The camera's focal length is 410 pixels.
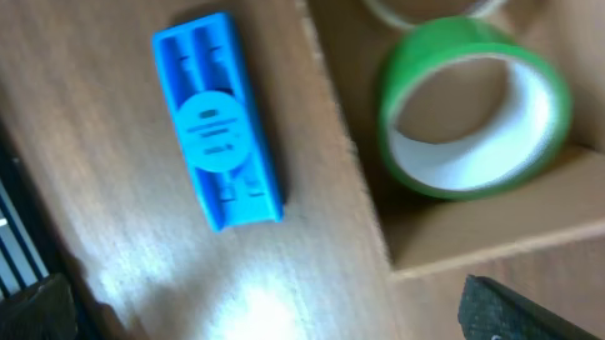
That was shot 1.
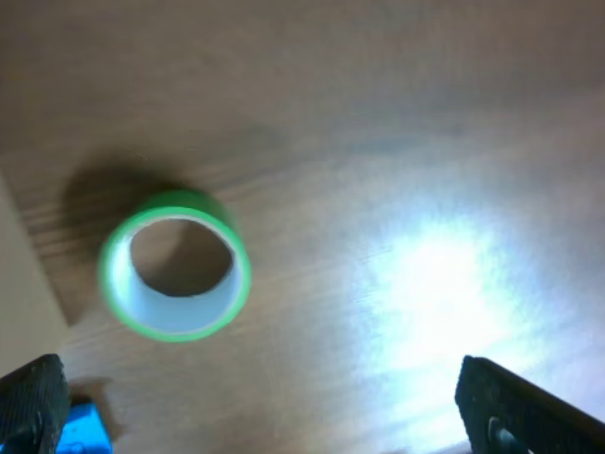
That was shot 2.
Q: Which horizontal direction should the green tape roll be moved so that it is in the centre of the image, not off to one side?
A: Right.
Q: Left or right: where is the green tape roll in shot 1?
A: Right.
